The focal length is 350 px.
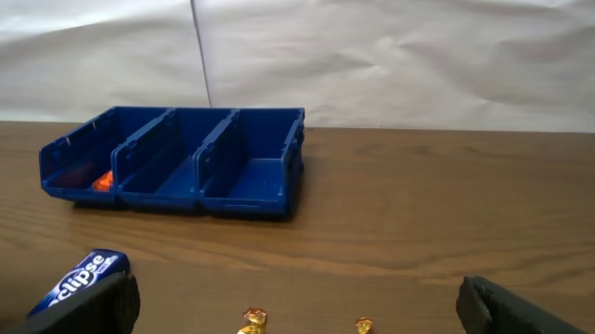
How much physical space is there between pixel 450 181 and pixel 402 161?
0.08 metres

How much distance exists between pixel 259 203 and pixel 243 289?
9.2 cm

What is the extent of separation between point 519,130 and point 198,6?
554 mm

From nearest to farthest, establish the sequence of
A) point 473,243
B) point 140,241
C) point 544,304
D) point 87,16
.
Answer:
point 544,304 → point 473,243 → point 140,241 → point 87,16

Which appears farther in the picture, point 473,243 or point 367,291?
point 473,243

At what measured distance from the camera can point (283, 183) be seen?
14.17 inches

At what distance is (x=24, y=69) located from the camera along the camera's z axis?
661 mm

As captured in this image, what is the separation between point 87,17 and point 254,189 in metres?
0.43

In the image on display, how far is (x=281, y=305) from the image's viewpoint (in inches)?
11.57

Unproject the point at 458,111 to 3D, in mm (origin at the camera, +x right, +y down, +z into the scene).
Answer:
(261, -89, 554)

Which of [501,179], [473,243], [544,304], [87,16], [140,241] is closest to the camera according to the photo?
[544,304]

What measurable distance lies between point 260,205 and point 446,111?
0.36 metres

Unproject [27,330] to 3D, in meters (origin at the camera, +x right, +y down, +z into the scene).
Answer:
(-0.049, 0.030, 0.062)

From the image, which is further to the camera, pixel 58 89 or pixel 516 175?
pixel 58 89

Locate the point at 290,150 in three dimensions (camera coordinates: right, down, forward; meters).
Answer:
(-0.008, -0.018, 0.387)

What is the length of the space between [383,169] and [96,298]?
1.429 ft

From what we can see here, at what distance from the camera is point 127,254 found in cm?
35.8

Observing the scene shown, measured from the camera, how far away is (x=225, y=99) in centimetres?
61.4

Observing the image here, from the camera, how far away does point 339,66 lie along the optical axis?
21.75 inches

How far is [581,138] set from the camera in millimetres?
525

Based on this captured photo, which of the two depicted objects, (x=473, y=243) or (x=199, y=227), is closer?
(x=473, y=243)

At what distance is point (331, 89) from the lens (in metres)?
0.57

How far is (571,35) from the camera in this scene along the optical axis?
475mm
